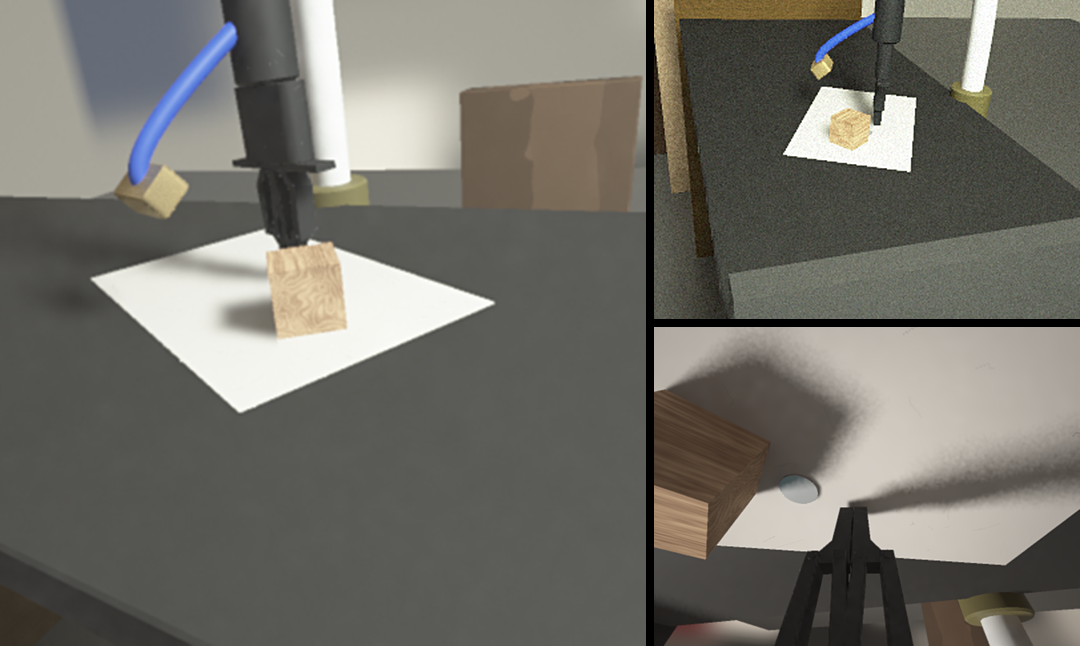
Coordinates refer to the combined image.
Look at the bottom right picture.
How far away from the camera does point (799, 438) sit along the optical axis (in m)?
0.09

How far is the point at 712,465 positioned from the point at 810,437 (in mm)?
44

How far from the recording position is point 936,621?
3.866ft

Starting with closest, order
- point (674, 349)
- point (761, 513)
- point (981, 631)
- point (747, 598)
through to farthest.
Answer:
point (674, 349)
point (761, 513)
point (747, 598)
point (981, 631)

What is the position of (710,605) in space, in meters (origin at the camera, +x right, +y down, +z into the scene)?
(-0.273, 0.208, 0.298)

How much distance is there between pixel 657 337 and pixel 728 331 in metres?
0.03

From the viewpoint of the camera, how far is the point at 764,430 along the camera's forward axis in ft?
0.30

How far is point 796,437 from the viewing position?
93 millimetres

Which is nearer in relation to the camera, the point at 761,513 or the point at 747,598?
the point at 761,513

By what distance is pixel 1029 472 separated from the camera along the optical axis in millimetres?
105

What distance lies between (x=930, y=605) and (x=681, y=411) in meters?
1.58

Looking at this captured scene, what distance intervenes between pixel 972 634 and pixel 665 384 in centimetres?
158.4

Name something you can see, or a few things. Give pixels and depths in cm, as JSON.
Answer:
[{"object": "coin", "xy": [799, 488], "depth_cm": 11.5}, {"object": "cube", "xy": [700, 475], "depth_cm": 6.3}]

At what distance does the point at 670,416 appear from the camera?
0.238 feet

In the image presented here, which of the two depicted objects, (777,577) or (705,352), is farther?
(777,577)

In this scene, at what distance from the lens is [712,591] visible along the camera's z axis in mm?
253

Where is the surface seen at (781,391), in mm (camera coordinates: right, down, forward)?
(-39, -44, 79)

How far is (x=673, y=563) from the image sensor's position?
19.7 centimetres
